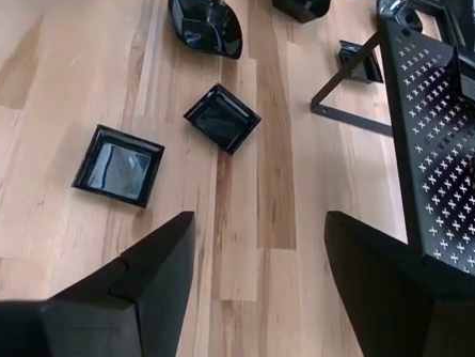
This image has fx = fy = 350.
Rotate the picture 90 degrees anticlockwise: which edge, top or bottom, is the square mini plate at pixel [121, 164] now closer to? Bottom
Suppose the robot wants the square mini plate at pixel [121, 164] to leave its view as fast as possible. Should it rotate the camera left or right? Right
